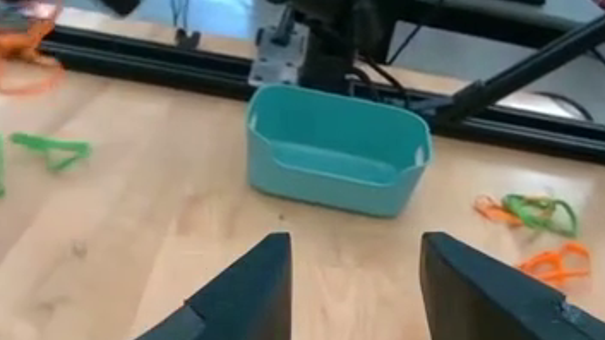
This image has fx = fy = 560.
<question>what depth is the point at (367, 146) at</question>
<answer>20.6 inches.</answer>
<question>From where the camera sits, does the point at (76, 181) lie nearer than the point at (492, 309)? Write 1 for yes and 0 for no.</question>
<answer>0</answer>
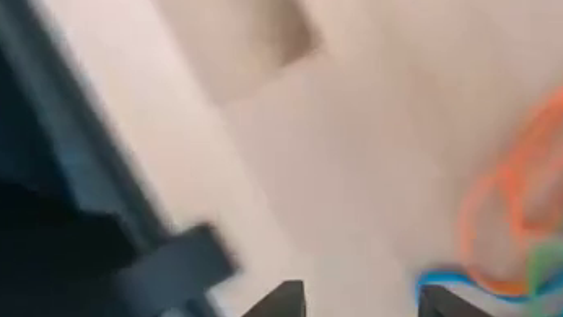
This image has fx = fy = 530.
<question>what depth is the point at (501, 158) at</question>
<answer>6.5 inches.</answer>
<question>From where the camera sits, does the point at (207, 200) lie nearer than the point at (436, 153)? Write 1 for yes and 0 for no.</question>
<answer>0</answer>
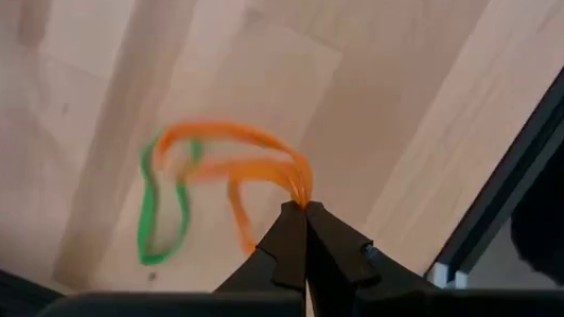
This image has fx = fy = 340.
<question>what depth is the point at (130, 306) at</question>
<answer>1.3 inches.</answer>
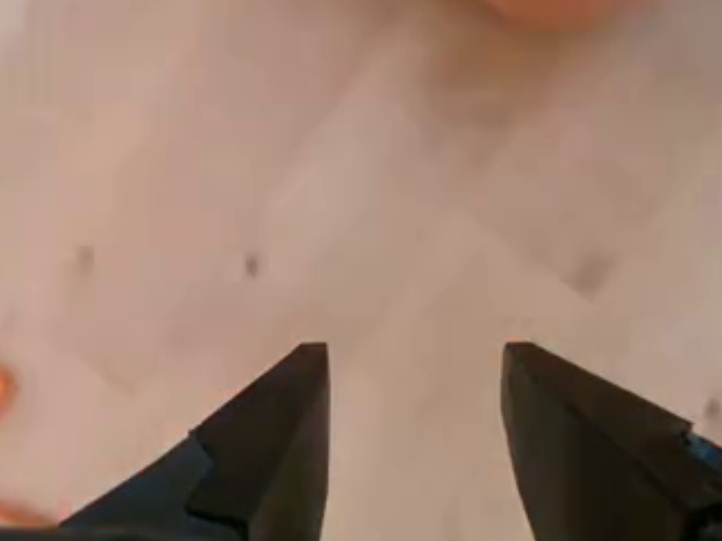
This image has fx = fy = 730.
<question>what depth is the point at (510, 204) at</question>
<answer>8.3 inches.</answer>
